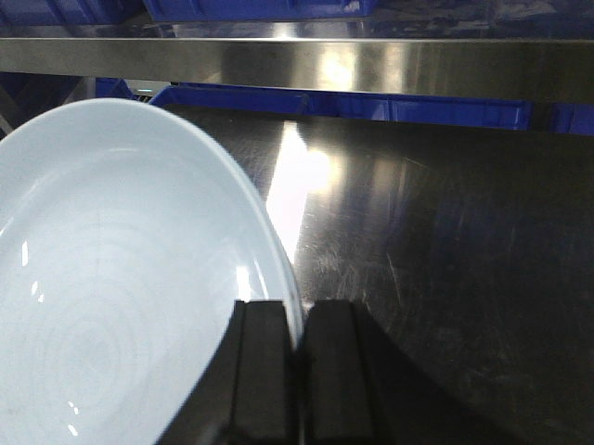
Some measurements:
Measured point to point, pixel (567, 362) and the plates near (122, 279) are 27.1 cm apart.
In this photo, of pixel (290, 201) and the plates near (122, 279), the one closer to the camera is the plates near (122, 279).
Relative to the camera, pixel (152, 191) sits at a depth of 16.2 cm.
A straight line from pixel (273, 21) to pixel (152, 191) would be 41.0 cm long.
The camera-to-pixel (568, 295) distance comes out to 32.1 cm.
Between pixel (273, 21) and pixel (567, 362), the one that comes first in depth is pixel (567, 362).
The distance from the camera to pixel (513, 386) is 28.6 cm.
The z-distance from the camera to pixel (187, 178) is 15.2 cm.
